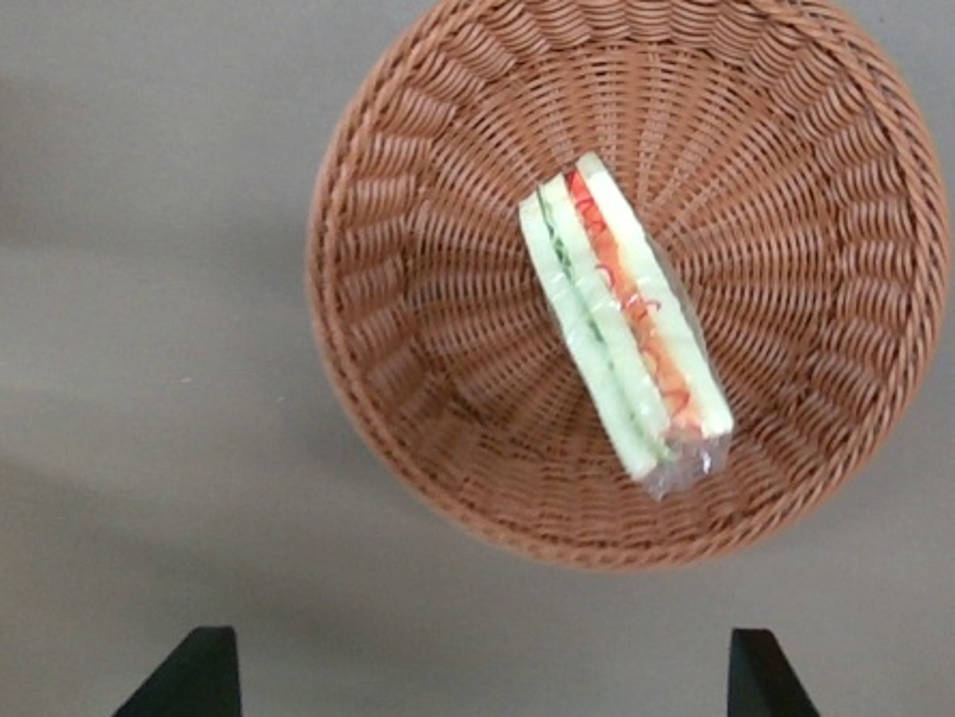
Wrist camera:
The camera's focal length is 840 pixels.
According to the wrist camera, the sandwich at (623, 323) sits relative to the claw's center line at forty-two millimetres up.
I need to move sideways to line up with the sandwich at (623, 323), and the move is forty-three millimetres right.
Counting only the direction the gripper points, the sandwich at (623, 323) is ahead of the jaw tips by one hundred ninety-six millimetres.
